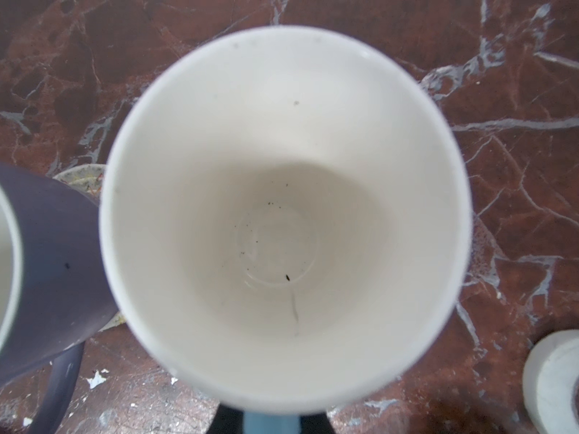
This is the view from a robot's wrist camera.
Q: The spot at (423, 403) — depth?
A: Roughly 16.5 centimeters
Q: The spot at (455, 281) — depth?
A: Roughly 5.6 centimeters
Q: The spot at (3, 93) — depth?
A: Roughly 16.4 centimeters
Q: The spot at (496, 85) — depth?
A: Roughly 19.3 centimeters
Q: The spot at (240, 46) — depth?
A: Roughly 6.0 centimeters
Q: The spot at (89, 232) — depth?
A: Roughly 10.0 centimeters
